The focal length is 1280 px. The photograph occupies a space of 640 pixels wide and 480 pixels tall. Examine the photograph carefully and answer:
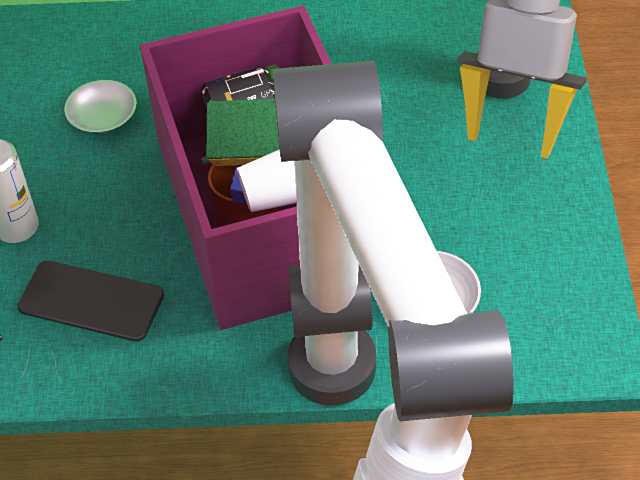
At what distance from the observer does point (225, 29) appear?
1.49 meters

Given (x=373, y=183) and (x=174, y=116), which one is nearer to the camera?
(x=373, y=183)

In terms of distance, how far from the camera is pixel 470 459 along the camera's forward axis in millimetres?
2069

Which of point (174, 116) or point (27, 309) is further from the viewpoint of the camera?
point (174, 116)

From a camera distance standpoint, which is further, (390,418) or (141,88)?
(141,88)

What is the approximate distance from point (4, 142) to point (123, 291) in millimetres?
215

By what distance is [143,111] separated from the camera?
164.9cm

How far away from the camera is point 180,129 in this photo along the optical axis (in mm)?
1595

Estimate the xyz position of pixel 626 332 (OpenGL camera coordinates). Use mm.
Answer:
(341, -103, -1421)

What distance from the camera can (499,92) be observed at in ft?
5.35

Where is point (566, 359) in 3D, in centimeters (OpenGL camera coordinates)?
(27.0, -13.1, -140.2)

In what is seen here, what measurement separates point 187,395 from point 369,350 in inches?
8.02

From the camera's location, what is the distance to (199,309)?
145.7 centimetres

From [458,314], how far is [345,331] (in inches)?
15.16

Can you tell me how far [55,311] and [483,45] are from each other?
56.9 centimetres

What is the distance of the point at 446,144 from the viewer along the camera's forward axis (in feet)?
5.25

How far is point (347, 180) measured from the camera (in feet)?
3.10
